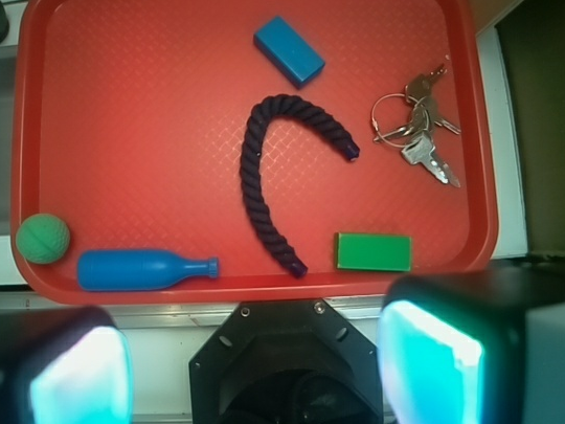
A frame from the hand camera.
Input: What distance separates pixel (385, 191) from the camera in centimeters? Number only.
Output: 30.7
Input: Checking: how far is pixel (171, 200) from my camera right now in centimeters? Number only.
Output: 29.1
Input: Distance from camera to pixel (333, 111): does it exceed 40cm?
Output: Nope.
